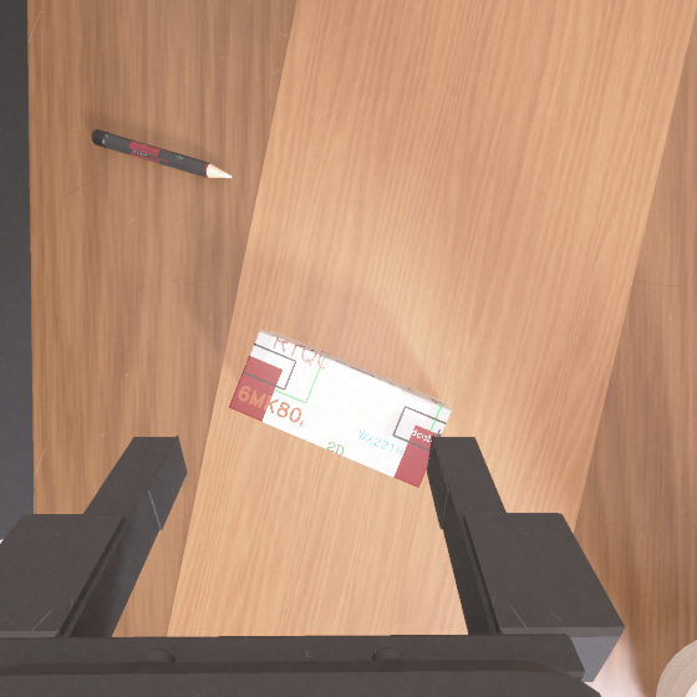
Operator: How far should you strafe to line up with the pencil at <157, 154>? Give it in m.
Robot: Left 0.106 m.
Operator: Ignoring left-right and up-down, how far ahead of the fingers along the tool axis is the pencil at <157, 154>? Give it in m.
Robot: Approximately 0.199 m.
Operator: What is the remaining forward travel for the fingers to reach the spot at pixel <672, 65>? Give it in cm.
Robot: Approximately 21.1 cm.
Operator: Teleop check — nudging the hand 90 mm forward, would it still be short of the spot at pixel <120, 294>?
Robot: Yes.
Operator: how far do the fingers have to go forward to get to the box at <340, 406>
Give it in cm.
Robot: Approximately 9.5 cm.
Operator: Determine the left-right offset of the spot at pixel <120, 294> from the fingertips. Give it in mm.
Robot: Left 137 mm.
